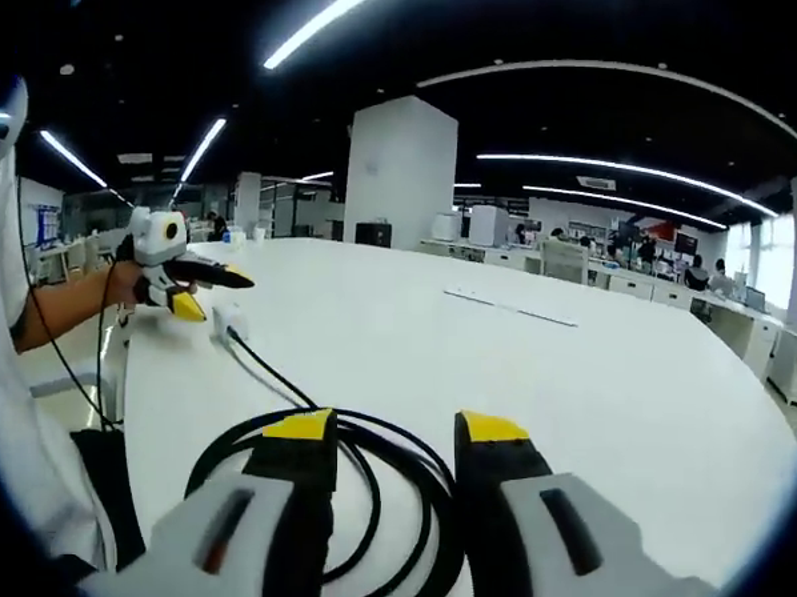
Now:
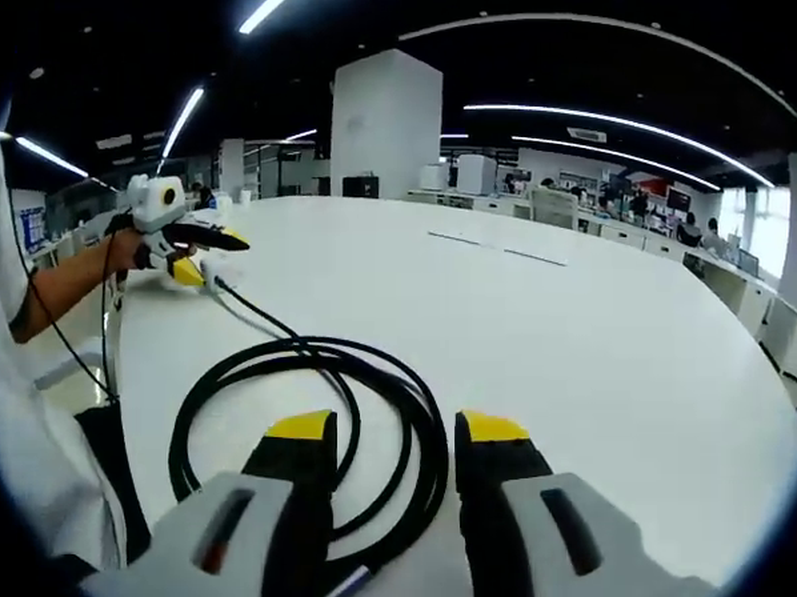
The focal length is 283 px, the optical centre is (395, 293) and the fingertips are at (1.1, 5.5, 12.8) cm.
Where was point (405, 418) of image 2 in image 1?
[424, 496]
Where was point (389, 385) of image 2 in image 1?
[406, 461]
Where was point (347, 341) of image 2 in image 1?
[362, 413]
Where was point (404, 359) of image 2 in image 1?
[420, 433]
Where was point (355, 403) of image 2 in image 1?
[373, 477]
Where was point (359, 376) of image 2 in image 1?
[376, 451]
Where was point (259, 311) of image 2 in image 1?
[271, 370]
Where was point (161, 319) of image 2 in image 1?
[167, 360]
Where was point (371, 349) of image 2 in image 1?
[387, 424]
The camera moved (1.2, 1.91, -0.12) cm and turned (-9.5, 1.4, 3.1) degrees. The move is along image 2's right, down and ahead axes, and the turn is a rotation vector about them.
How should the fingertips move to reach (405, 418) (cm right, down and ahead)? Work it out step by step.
Same point in image 1: (424, 496)
Lens distortion: too large to triangulate
Depth by eye ≈ 14.0 cm
Right of the camera ≈ 0.5 cm
Down from the camera ≈ 6.6 cm
Offset = (right, down, depth) - fingertips = (0.5, 6.6, 14.0) - (1.1, 5.5, 12.8) = (-0.6, 1.1, 1.2) cm
Between the fingers? maybe
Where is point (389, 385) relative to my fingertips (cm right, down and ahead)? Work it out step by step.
Same point in image 1: (406, 461)
Lens distortion: too large to triangulate
Depth by eye ≈ 16.3 cm
Right of the camera ≈ -0.3 cm
Down from the camera ≈ 5.5 cm
Offset = (right, down, depth) - fingertips = (-0.3, 5.5, 16.3) - (1.1, 5.5, 12.8) = (-1.4, 0.0, 3.5) cm
Between the fingers? no
